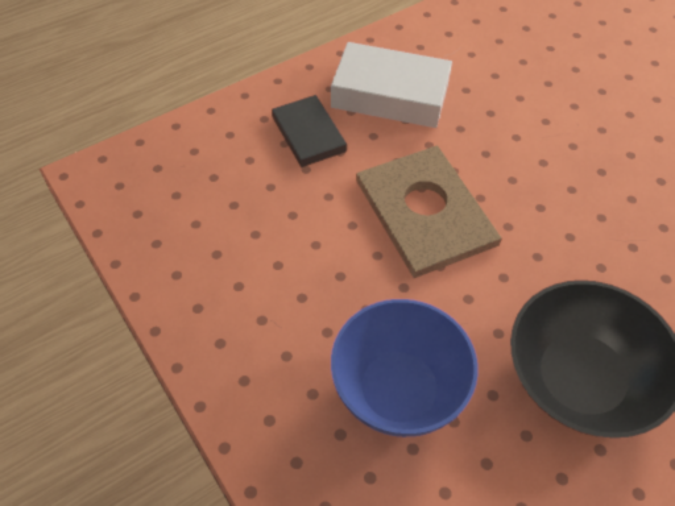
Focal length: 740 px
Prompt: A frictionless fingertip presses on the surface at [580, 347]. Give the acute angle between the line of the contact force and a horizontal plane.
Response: approx. 90 deg

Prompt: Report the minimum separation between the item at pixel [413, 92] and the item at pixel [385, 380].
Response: approx. 19 cm

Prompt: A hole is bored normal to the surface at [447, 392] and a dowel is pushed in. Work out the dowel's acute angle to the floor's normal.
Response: approx. 52 deg

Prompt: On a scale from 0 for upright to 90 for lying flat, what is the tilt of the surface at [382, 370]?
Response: approx. 90 deg

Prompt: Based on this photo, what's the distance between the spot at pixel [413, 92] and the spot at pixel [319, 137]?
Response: approx. 8 cm

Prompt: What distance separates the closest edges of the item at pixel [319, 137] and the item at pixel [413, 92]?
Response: approx. 1 cm

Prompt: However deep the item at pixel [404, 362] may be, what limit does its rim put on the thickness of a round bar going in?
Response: approx. 8 cm

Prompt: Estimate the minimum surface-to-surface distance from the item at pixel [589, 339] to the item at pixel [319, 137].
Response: approx. 19 cm

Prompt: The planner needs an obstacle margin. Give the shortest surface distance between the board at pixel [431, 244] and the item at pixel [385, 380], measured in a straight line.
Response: approx. 5 cm

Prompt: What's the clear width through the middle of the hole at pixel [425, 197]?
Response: approx. 3 cm

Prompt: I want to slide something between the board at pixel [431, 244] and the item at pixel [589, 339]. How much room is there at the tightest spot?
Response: approx. 6 cm

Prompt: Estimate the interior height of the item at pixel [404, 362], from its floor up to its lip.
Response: approx. 4 cm

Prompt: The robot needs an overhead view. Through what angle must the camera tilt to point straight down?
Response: approx. 34 deg

